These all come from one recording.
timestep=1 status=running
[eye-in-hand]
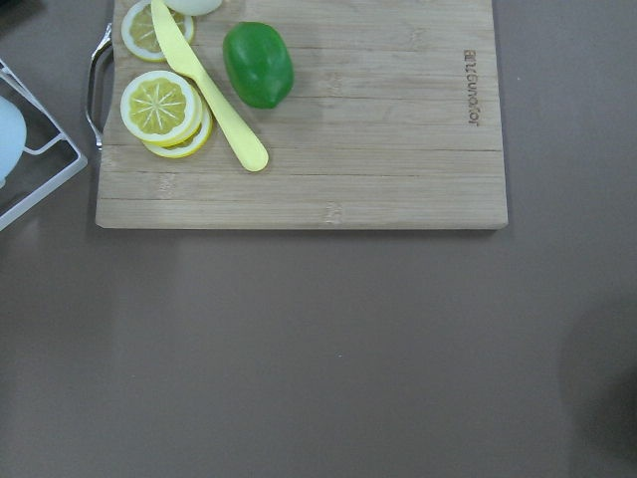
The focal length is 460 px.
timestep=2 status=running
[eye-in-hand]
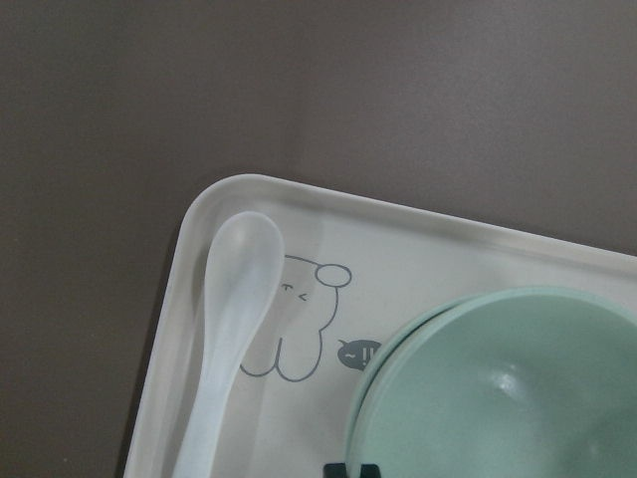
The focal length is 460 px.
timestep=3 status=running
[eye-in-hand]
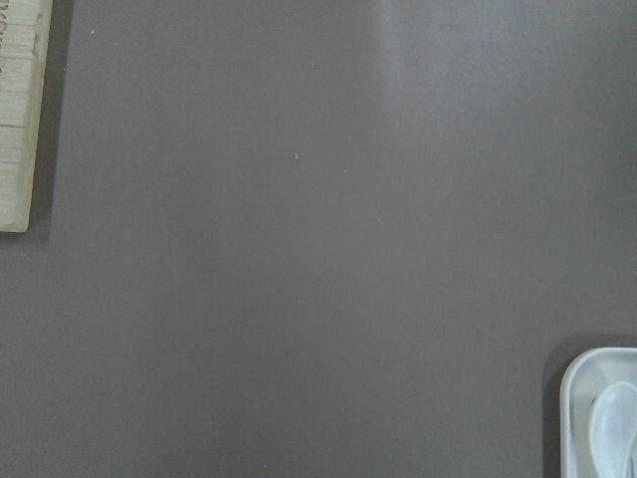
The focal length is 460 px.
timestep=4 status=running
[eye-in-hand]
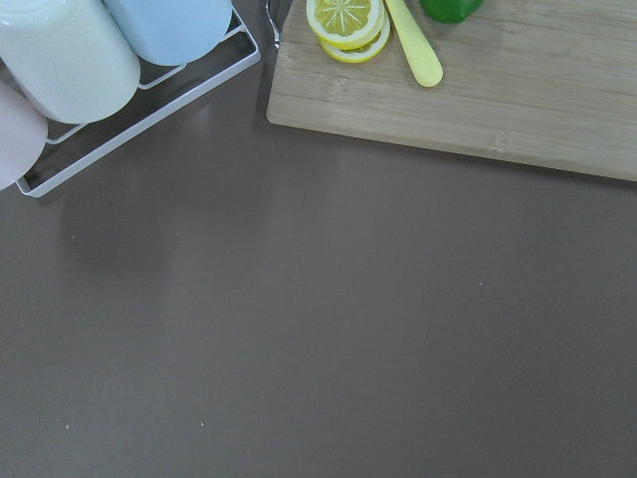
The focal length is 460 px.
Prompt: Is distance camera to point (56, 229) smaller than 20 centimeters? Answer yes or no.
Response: no

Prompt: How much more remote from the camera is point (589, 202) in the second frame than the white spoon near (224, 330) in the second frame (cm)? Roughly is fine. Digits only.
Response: 5

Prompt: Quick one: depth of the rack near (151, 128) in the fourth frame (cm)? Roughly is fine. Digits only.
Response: 39

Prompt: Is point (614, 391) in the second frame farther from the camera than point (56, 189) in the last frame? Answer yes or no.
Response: no

